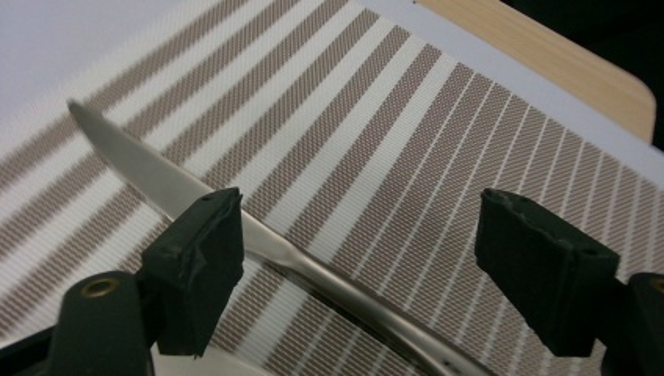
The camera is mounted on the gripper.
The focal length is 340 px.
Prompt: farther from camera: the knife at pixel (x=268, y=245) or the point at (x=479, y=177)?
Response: the point at (x=479, y=177)

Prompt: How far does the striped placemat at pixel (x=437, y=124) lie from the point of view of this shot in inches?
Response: 7 inches

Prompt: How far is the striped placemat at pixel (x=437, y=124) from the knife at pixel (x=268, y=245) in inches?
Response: 4 inches

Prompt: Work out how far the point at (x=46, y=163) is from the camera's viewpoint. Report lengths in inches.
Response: 6 inches

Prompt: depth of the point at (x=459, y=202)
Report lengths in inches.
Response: 7 inches

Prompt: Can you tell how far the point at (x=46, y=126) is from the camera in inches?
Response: 6 inches

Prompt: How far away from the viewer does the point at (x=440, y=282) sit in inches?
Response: 6 inches

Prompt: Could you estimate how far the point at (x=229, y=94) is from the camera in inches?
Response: 7 inches

